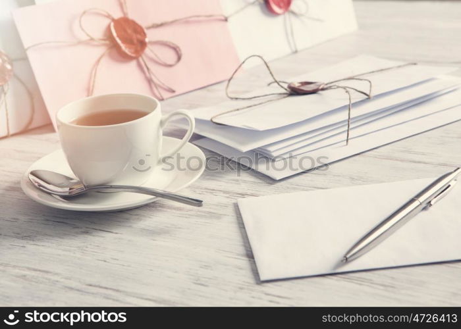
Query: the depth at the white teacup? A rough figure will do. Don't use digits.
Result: Fifty-eight centimetres
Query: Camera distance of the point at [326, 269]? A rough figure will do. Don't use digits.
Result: Fifty-one centimetres
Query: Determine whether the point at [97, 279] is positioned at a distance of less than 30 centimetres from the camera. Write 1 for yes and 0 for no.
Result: 0
